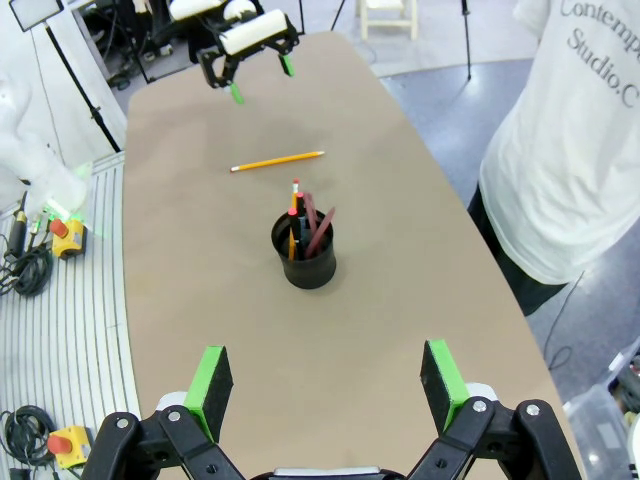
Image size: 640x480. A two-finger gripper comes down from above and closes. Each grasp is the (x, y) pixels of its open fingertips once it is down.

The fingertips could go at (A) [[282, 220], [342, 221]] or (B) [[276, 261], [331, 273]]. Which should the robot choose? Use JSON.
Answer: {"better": "A", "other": "off_balance"}

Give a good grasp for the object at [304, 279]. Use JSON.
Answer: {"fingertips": [[283, 221], [340, 228]]}

